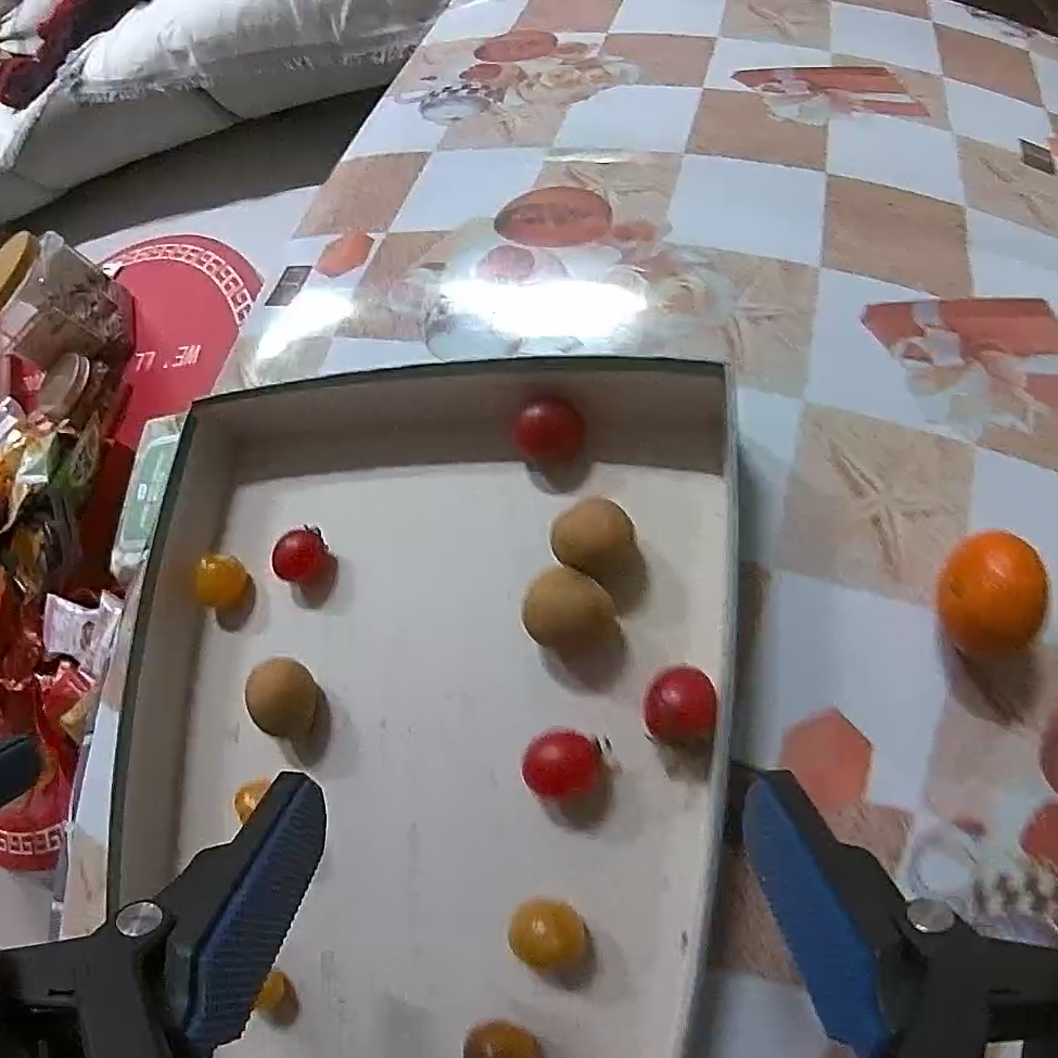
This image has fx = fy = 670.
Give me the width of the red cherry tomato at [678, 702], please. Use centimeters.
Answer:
Best guess: 2.1 cm.
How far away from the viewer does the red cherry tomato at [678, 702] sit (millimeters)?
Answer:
It's roughly 185 mm from the lens.
